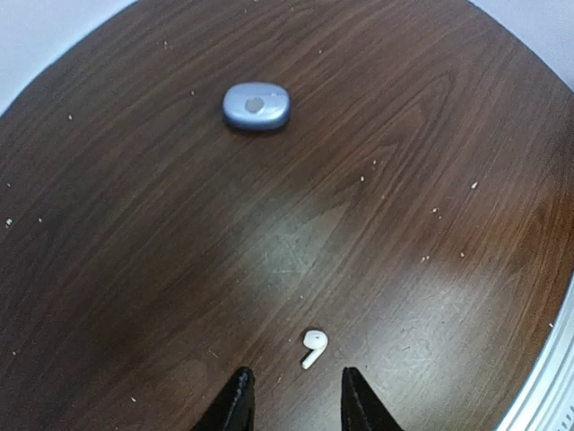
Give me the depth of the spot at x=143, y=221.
about 24.5 centimeters
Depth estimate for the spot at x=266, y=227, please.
about 25.0 centimeters
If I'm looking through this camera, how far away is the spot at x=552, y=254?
about 26.0 centimeters
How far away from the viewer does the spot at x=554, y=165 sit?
about 29.3 centimeters
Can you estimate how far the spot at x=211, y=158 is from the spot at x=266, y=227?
about 8.3 centimeters
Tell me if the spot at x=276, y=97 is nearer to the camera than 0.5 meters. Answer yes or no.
yes
